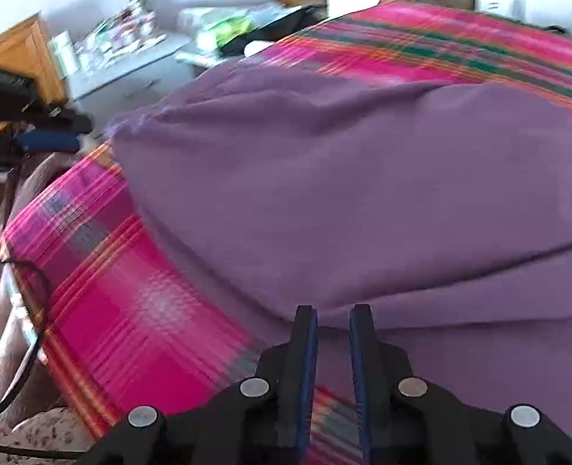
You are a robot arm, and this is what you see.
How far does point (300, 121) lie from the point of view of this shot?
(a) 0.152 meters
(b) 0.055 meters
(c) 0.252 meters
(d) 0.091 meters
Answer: (c) 0.252 meters
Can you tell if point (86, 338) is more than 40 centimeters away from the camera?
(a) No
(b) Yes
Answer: (a) No
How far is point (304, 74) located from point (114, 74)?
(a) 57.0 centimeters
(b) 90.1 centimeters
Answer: (b) 90.1 centimeters
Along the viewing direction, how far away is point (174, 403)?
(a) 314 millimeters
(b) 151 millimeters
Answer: (b) 151 millimeters
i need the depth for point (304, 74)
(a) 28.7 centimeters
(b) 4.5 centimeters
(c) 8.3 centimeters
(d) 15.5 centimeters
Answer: (a) 28.7 centimeters
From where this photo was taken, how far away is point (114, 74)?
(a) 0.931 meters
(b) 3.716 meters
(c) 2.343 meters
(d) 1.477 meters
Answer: (a) 0.931 meters
